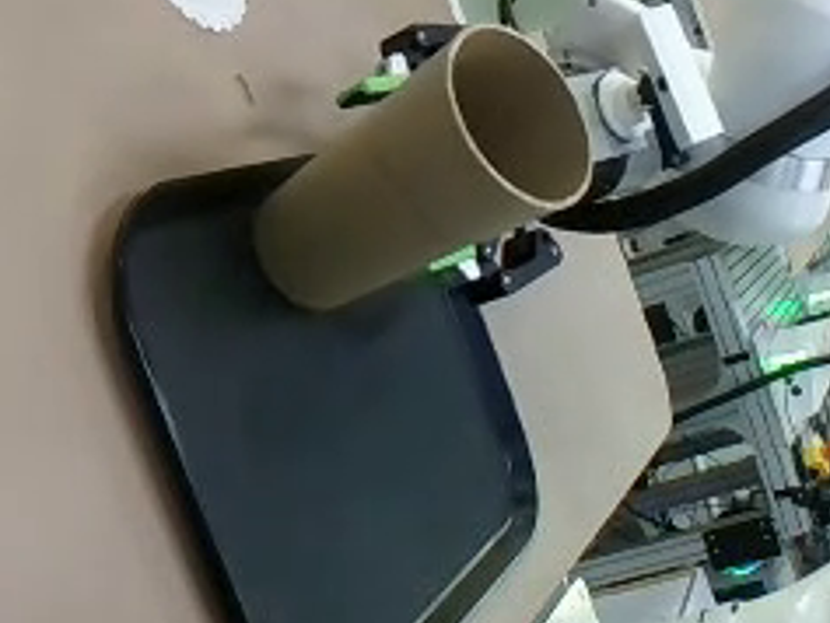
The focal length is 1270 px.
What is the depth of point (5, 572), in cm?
40.6
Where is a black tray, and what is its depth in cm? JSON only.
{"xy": [348, 446], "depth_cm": 64.1}
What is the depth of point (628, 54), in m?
0.677
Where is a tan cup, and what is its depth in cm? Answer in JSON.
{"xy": [471, 113], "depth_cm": 59.7}
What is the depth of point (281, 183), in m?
0.620
